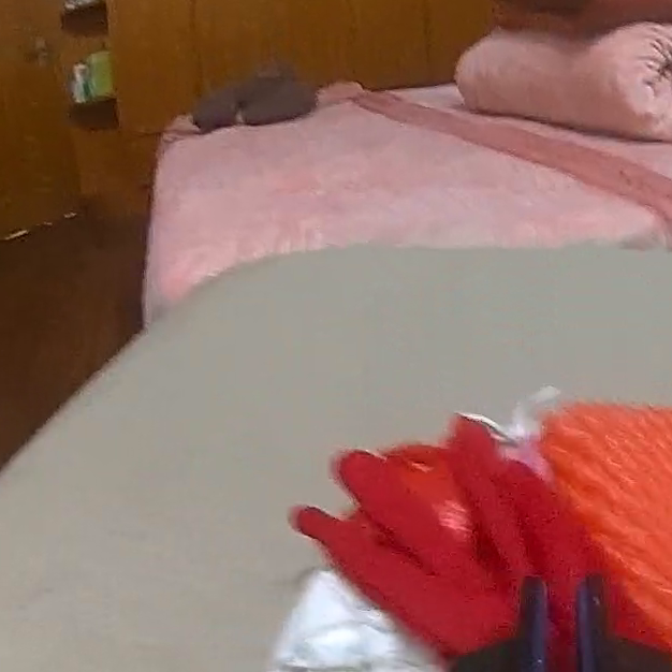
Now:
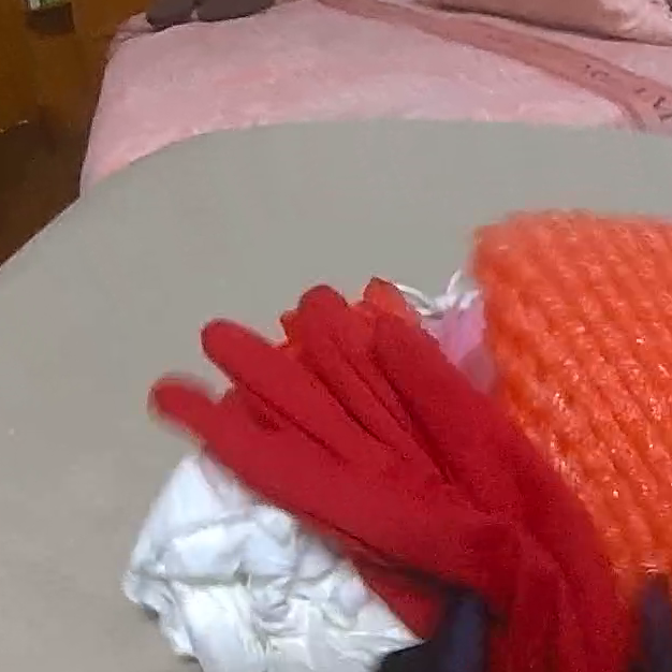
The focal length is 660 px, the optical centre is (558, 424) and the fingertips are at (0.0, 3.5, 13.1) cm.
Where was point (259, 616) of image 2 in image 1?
out of view
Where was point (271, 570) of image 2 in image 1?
[388, 658]
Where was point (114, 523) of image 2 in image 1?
[239, 620]
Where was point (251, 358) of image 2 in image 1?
[370, 493]
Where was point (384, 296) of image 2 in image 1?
[471, 431]
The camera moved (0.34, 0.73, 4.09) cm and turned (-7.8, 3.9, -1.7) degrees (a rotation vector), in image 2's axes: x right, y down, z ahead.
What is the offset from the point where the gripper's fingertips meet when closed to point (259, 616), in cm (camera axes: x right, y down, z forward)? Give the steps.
In image 1: out of view, so can't triangulate
Estimated depth ≈ 11.8 cm
Right of the camera ≈ -6.0 cm
Down from the camera ≈ 3.8 cm
Offset = (right, down, depth) - fingertips = (-6.0, 3.8, 11.8) - (0.0, 3.5, 13.1) = (-6.0, 0.3, -1.3) cm
If I closed now, would that point be between the fingertips? no
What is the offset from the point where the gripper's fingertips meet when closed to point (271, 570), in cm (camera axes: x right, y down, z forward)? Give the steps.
In image 1: (388, 658)
Lens distortion: too large to triangulate
Estimated depth ≈ 11.7 cm
Right of the camera ≈ -5.6 cm
Down from the camera ≈ 2.8 cm
Offset = (right, down, depth) - fingertips = (-5.6, 2.8, 11.7) - (0.0, 3.5, 13.1) = (-5.6, -0.7, -1.4) cm
If I closed now, would that point be between the fingertips? no
